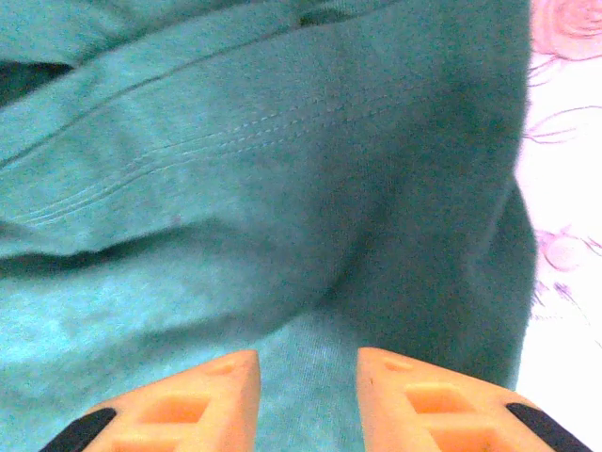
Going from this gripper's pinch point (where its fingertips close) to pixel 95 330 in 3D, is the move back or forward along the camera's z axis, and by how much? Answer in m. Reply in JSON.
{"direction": "forward", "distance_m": 0.021}

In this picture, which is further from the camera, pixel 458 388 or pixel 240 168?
pixel 240 168

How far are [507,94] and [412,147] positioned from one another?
31 mm

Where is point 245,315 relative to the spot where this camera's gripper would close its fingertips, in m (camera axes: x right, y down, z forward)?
(-0.018, -0.009, 0.015)

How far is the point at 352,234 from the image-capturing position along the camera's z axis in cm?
10.0

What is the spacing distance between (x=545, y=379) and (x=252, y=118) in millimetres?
116

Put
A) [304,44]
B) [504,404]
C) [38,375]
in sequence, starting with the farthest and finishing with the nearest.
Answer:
1. [38,375]
2. [304,44]
3. [504,404]

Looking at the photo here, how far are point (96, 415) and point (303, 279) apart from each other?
0.189ft

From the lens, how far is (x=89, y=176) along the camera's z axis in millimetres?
100

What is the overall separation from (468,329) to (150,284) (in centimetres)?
8.9

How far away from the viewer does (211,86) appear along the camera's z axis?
0.302 feet

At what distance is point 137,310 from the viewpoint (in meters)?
0.11

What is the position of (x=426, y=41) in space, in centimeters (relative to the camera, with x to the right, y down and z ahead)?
(3.3, -4.9, 9.7)

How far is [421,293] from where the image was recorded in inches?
3.77

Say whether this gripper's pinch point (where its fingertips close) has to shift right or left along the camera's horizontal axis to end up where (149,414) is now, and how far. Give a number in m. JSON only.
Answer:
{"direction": "left", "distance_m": 0.028}

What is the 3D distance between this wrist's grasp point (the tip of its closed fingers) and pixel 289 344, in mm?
16

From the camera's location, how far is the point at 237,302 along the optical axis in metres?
0.11

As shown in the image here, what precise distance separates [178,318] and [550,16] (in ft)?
0.45

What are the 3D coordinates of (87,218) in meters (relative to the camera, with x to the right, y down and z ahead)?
(-0.061, -0.002, 0.103)

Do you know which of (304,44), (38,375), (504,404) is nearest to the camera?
(504,404)

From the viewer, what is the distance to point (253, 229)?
0.333 feet

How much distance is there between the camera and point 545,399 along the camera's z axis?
0.11 m

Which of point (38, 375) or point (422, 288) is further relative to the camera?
point (38, 375)

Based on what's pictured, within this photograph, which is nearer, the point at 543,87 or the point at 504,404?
the point at 504,404

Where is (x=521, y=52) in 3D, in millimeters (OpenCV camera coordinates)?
(60, -48, 100)

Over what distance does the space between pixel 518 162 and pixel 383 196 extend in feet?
0.15

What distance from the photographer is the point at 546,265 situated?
0.355 feet
